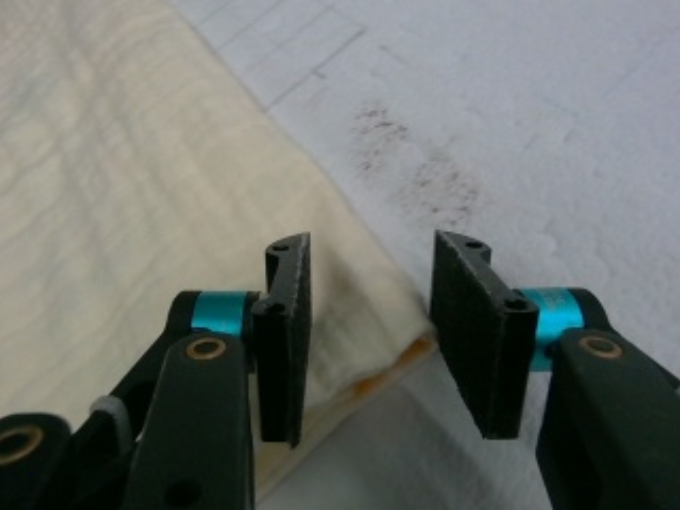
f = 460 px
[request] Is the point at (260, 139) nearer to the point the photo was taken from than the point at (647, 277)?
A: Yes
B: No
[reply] B
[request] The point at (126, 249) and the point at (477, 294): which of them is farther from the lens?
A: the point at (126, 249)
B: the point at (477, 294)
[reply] A
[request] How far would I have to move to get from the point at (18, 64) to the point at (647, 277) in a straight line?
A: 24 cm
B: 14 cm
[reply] A
